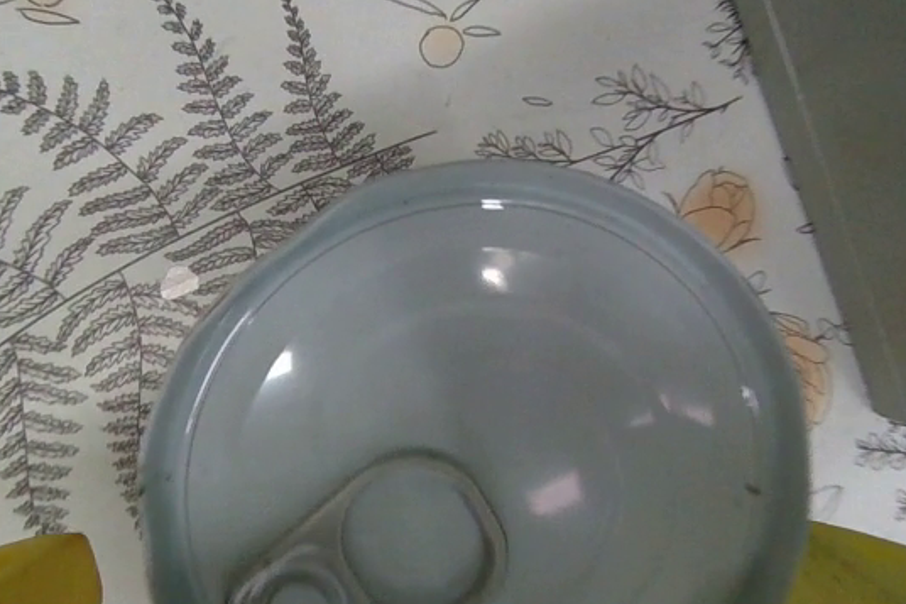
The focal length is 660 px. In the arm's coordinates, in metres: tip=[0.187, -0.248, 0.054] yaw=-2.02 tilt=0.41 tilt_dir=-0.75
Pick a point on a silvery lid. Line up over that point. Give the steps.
Silvery lid: at (450, 418)
Spot straight below the gripper: (425, 560)
Gap right in the image ≈ 0.002 m
Gap up in the image ≈ 0.022 m
Image right, in the arm's axes = (cos(yaw), sin(yaw)) = (cos(-2.02), sin(-2.02)) = (-0.434, -0.901)
Image up, in the arm's axes = (-sin(yaw), cos(yaw)) = (0.901, -0.434)
Move = gap right × image right + gap up × image up = 0.002 × (-0.434, -0.901) + 0.022 × (0.901, -0.434) = (0.019, -0.011) m
New position = tip + move = (0.187, -0.248) + (0.019, -0.011) = (0.206, -0.259) m
Distance to move = √(0.019² + (-0.011)²) = 0.022 m
Lined up before the move (within 0.02 m)? 0.022 ≥ 0.02, so no
